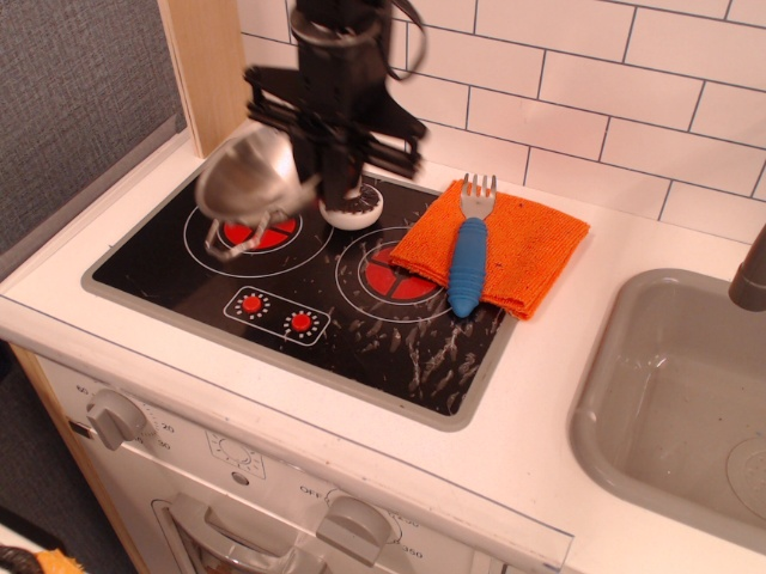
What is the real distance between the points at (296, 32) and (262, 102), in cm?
7.1
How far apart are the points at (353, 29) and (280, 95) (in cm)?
6.1
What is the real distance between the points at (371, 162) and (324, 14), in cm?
7.9
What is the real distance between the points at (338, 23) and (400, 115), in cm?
6.0
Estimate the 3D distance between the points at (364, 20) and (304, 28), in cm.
2.7
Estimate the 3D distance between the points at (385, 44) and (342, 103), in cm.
4.1
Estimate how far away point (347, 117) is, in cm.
35.6
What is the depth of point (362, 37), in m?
0.323
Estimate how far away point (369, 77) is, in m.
0.360
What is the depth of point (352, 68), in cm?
33.8
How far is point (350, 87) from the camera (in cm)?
34.4
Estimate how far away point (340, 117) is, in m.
0.355
